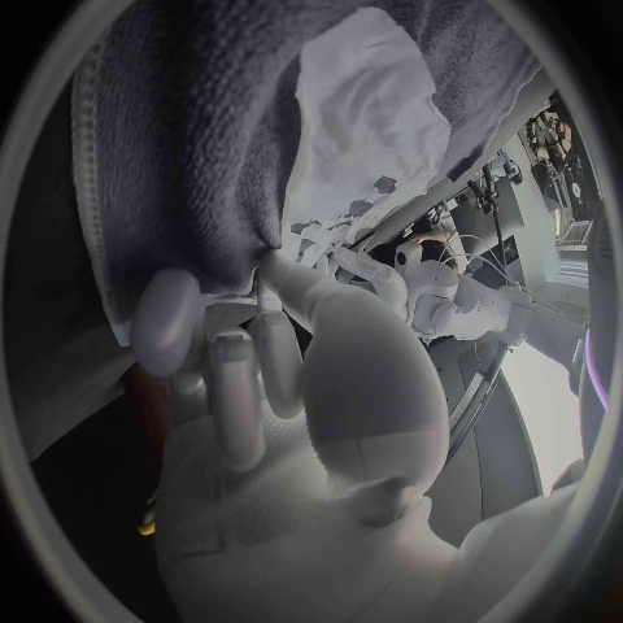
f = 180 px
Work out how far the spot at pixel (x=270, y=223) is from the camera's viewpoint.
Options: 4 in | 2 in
4 in
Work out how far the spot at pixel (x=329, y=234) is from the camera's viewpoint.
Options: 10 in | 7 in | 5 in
7 in
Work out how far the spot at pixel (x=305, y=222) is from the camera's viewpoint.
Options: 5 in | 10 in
5 in
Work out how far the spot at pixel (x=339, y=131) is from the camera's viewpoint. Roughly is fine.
2 in
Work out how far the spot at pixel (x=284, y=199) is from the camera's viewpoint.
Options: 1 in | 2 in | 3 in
3 in
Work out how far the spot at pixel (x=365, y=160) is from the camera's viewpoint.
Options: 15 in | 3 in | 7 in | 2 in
3 in
